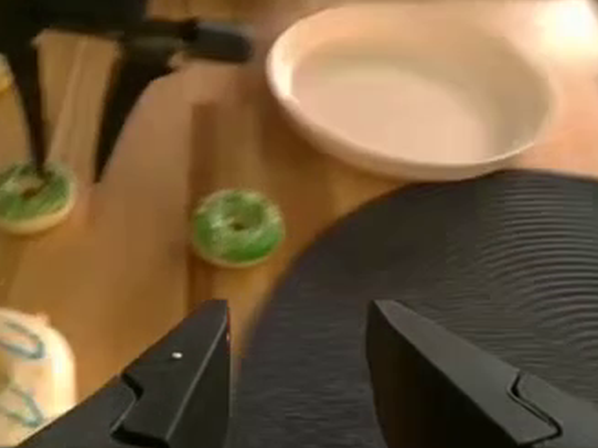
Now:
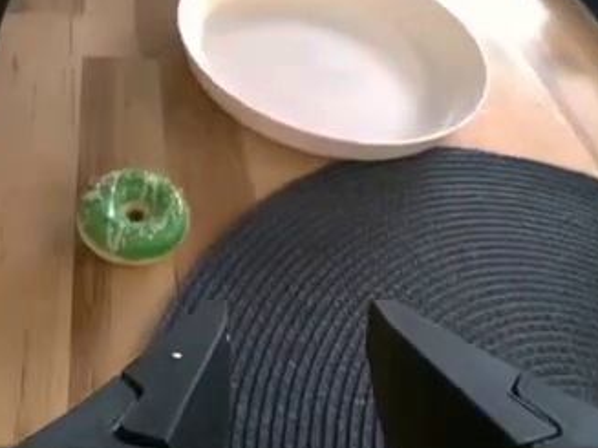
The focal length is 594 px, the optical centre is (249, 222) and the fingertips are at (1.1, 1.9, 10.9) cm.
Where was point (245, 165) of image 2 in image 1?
[331, 186]
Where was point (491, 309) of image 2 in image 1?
[559, 309]
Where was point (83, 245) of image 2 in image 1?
[193, 250]
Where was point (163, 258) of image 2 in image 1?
[261, 261]
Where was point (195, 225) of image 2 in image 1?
[287, 234]
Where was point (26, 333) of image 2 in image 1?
[150, 316]
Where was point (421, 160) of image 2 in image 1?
[493, 180]
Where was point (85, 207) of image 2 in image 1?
[195, 220]
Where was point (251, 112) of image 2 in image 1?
[332, 143]
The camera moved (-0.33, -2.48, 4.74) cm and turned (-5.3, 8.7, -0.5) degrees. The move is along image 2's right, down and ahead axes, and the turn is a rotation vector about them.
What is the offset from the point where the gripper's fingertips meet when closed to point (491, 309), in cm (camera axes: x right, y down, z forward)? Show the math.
Match in image 1: (559, 309)
Lens distortion: small
With the camera's turn undone = (559, 309) rotated by (5.3, -8.7, 0.5) degrees = (449, 252)
Parallax in y = 252 - 309 = -57 px
Pixels from centre = 252 - 222 = 30 px
Depth = (focal length * move down - pixels from centre * move ahead) / parallax = (594 * (-2.48) - 30 * 4.74) / (-57) = (-1473.12 - 142.2) / (-57) = -1615.32 / (-57) = 28.3 cm
Right of the camera = (x - centre x) * depth / focal length = (491 - 249) * 28.3 / 594 = 11.5 cm
Down from the camera = (y - centre y) * depth / focal length = (309 - 222) * 28.3 / 594 = 4.1 cm
From the fingertips = (right, down, depth) - fingertips = (11.5, 4.1, 28.3) - (1.1, 1.9, 10.9) = (10.4, 2.2, 17.4) cm
Between the fingers? no
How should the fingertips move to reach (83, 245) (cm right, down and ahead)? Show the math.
Match in image 1: (193, 250)
Lens distortion: small
With the camera's turn undone = (193, 250) rotated by (5.3, -8.7, 0.5) degrees = (100, 194)
Parallax in y = 194 - 245 = -51 px
Pixels from centre = 194 - 222 = -28 px
Depth = (focal length * move down - pixels from centre * move ahead) / parallax = (594 * (-2.48) - (-28) * 4.74) / (-51) = (-1473.12 - (-132.72)) / (-51) = -1340.4 / (-51) = 26.3 cm
Right of the camera = (x - centre x) * depth / focal length = (83 - 249) * 26.3 / 594 = -7.3 cm
Down from the camera = (y - centre y) * depth / focal length = (245 - 222) * 26.3 / 594 = 1.0 cm
From the fingertips = (right, down, depth) - fingertips = (-7.3, 1.0, 26.3) - (1.1, 1.9, 10.9) = (-8.4, -0.9, 15.4) cm
Between the fingers? no
